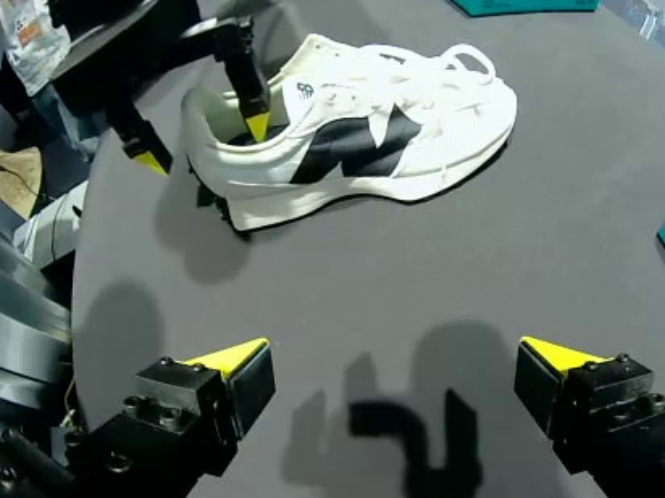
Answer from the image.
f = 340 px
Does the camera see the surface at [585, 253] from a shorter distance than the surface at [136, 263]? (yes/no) Yes
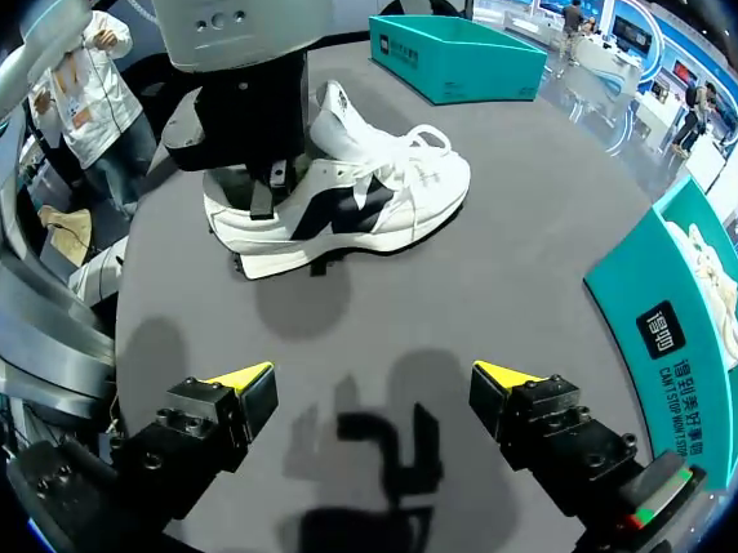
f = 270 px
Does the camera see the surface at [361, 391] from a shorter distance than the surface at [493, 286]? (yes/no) Yes
